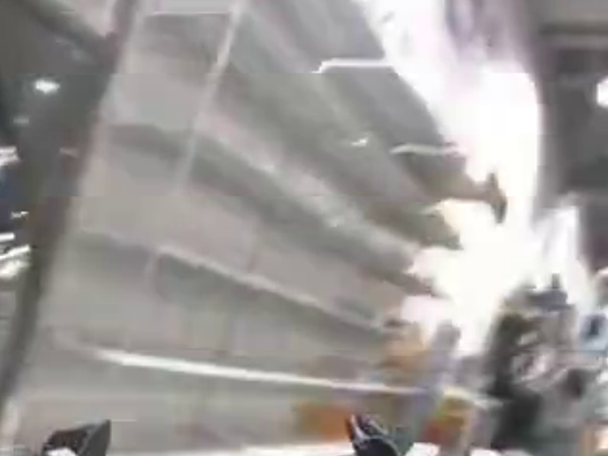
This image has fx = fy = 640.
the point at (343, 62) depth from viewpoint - 273.8 cm.
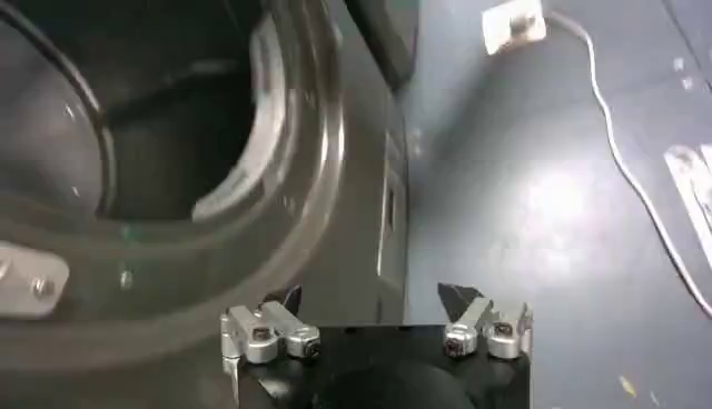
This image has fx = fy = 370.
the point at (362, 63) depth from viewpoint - 61.6 cm.
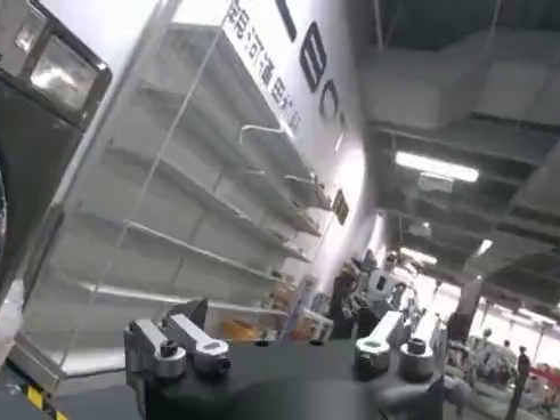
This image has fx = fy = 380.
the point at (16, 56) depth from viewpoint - 55.1 cm.
